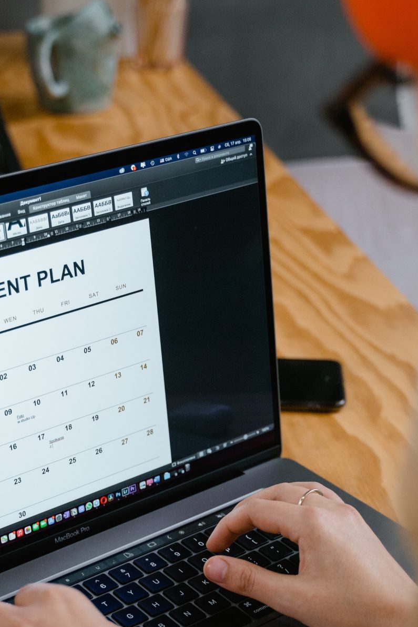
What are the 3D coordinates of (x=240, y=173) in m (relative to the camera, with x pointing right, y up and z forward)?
(0.02, 0.10, 0.83)

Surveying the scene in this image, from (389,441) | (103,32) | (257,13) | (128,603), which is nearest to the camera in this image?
(128,603)

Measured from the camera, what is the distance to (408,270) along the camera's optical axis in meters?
1.61

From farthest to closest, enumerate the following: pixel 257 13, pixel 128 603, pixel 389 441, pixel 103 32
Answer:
pixel 257 13
pixel 103 32
pixel 389 441
pixel 128 603

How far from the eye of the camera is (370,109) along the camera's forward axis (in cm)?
69

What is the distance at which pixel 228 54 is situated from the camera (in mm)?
2211

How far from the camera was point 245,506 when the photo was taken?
77cm

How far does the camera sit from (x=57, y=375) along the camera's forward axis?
746 mm

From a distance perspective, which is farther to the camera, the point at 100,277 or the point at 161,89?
the point at 161,89

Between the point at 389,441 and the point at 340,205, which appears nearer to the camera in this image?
the point at 389,441

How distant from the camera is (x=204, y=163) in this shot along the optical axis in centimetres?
81

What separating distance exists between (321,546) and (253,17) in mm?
1618

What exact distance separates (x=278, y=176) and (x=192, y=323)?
76 cm

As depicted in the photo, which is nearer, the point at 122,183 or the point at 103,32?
the point at 122,183

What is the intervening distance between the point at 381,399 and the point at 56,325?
404 mm

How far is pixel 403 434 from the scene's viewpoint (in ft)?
3.23

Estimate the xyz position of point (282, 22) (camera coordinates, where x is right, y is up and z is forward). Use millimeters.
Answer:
(136, 547, 2209)

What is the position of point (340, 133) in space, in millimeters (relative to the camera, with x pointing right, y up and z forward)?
(63, 86, 557)

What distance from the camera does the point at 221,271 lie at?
2.72 ft

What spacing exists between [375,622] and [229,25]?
1662mm

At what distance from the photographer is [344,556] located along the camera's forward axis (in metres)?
0.73

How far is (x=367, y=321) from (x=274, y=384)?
1.10 feet

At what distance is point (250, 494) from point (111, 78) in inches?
36.4
